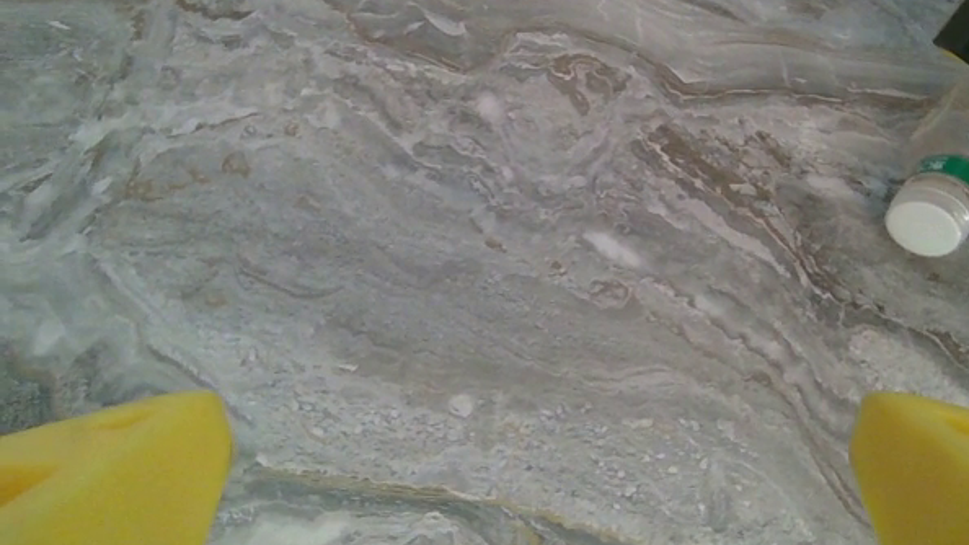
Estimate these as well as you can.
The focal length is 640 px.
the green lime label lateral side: right
